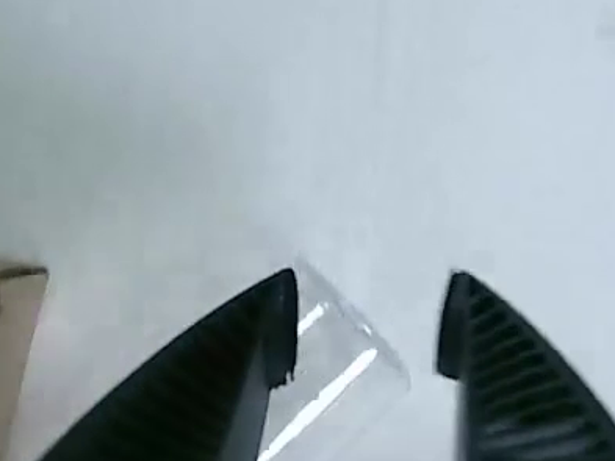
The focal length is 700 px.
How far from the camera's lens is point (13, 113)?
0.192 meters

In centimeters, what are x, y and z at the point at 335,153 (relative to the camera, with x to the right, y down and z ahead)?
(0.8, -2.2, 20.4)

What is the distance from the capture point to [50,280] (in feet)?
0.622

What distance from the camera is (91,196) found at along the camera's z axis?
0.632 feet

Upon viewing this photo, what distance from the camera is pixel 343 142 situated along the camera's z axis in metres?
0.204

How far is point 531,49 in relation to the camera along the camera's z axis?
21.6cm

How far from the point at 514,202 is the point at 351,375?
0.235 feet

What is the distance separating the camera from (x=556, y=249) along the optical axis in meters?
0.212

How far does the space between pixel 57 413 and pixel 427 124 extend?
0.423 feet

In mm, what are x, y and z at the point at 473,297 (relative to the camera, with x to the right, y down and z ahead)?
(30, 12, 126)

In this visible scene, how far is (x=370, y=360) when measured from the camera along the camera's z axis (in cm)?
20.0

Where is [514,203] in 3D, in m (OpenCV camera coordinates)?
(0.063, -0.008, 0.211)

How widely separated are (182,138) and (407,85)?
0.222ft

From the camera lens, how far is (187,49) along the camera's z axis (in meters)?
0.200

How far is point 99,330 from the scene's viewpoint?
190 mm

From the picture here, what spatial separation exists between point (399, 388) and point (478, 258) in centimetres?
4.5

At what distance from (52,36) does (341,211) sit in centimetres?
9.1
